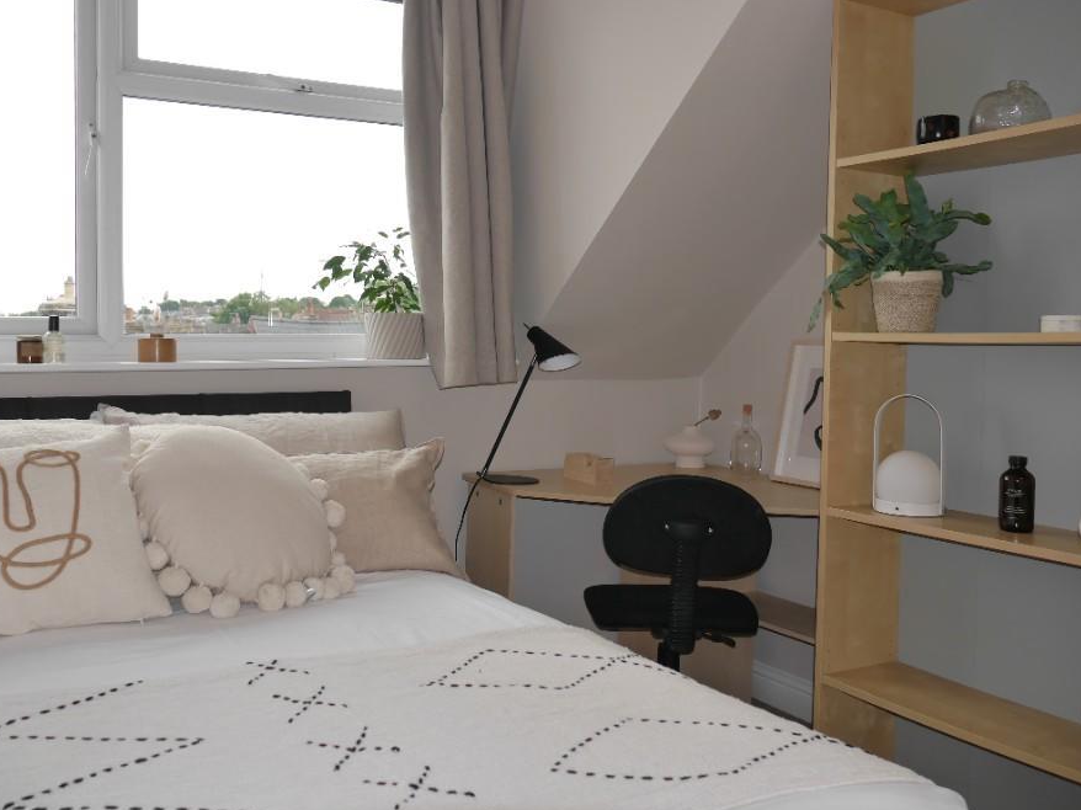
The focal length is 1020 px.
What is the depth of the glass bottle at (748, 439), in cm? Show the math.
Endpoints: (750, 403), (741, 473)
Actual size ~ 22.4 cm
Apparent size = sqrt((750 - 741)**2 + (473 - 403)**2) = 71 px
Distance from the camera = focal length * actual size / apparent size = 1020 * 22.4 / 71 = 321.8 cm
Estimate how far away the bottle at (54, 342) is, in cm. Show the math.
Endpoints: (52, 314), (54, 364)
Actual size ~ 12.8 cm
Apparent size = sqrt((54 - 52)**2 + (364 - 314)**2) = 50 px
Distance from the camera = focal length * actual size / apparent size = 1020 * 12.8 / 50 = 261.1 cm
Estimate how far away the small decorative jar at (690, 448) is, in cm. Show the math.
Endpoints: (667, 446), (713, 446)
Actual size ~ 15.5 cm
Apparent size = 713 - 667 = 46 px
Distance from the camera = focal length * actual size / apparent size = 1020 * 15.5 / 46 = 343.7 cm
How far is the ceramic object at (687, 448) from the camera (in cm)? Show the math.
Endpoints: (667, 446), (713, 446)
Actual size ~ 15.5 cm
Apparent size = 713 - 667 = 46 px
Distance from the camera = focal length * actual size / apparent size = 1020 * 15.5 / 46 = 343.7 cm
